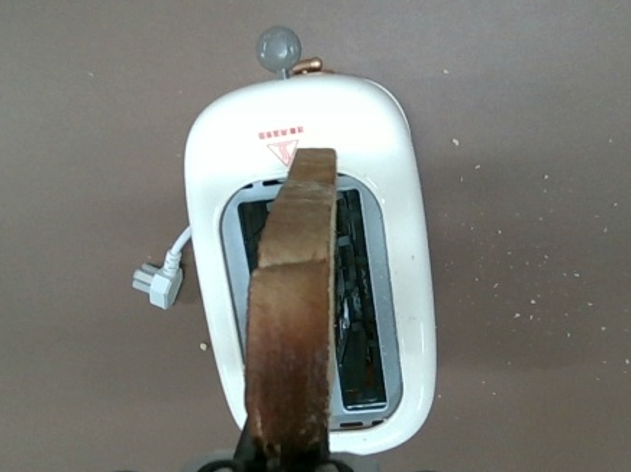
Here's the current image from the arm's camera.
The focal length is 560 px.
Depth reading at the surface at [395, 334]? Report lengths in centimetres.
Answer:
31.1
Looking at this photo, is the surface at [98, 464] farther from the camera than the surface at [332, 124]?
Answer:
Yes.
Please tell me the depth of the surface at [219, 190] as seen from the camera. Report lengths in centimetres.
Answer:
30.0
Is the surface at [9, 410] nearer the camera than the surface at [97, 5] is?
Answer:
No.
Along the viewing direction, how far away is the surface at [274, 9]? Report lengths in centimetres.
Answer:
42.9
Tell me the distance between the surface at [9, 410] and the surface at [219, 190]. Report lengths in centimetres.
Answer:
39.5
